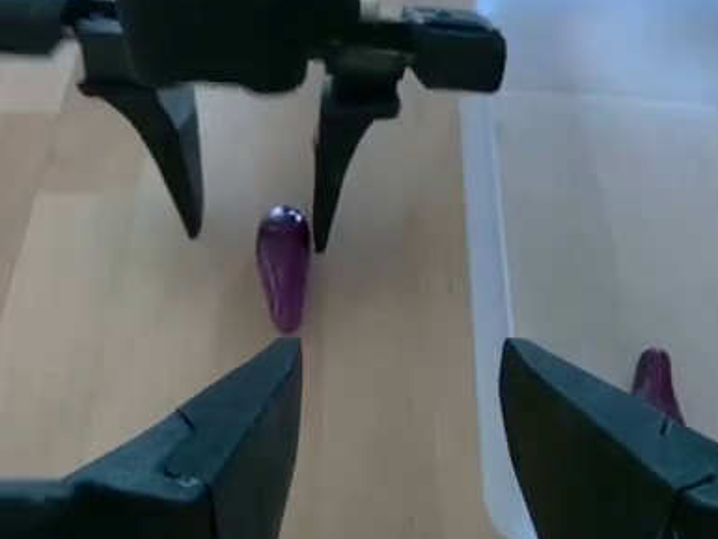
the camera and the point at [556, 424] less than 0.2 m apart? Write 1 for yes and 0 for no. 1
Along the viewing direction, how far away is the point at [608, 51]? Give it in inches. 12.7
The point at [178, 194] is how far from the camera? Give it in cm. 24.6
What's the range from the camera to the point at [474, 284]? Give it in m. 0.286
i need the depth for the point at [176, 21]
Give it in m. 0.157
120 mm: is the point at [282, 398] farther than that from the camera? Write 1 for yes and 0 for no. 0
